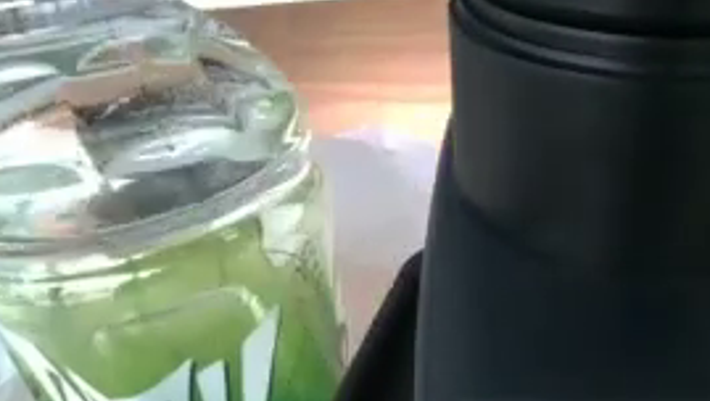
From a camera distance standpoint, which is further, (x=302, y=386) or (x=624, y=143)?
(x=302, y=386)

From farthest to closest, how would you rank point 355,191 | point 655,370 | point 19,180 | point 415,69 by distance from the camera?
1. point 415,69
2. point 355,191
3. point 19,180
4. point 655,370

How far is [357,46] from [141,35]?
0.42 m

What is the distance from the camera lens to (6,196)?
165 millimetres

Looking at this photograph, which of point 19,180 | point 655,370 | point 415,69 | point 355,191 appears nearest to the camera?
point 655,370

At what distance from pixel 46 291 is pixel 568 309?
123 mm

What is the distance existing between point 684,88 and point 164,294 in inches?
4.79

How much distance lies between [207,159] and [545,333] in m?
0.11

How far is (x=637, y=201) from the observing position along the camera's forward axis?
0.07 meters

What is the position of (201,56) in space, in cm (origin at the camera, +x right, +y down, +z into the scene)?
(-2.5, -2.5, 16.4)

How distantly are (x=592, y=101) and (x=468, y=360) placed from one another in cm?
2.1

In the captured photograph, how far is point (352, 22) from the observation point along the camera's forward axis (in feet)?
1.86

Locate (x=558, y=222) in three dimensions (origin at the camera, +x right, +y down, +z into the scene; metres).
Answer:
(0.017, 0.002, 0.070)

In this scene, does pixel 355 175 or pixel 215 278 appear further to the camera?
pixel 355 175

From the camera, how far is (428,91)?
557 millimetres

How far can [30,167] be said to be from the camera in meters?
0.16

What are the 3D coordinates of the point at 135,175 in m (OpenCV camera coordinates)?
(-0.036, -0.004, 0.160)

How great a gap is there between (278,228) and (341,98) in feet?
1.46

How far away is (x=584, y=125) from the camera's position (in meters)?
0.07

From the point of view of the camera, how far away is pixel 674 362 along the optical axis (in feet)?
0.20

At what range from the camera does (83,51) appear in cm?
16.2

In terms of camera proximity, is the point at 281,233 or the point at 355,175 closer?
the point at 281,233

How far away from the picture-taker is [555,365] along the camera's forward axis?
6.2 centimetres
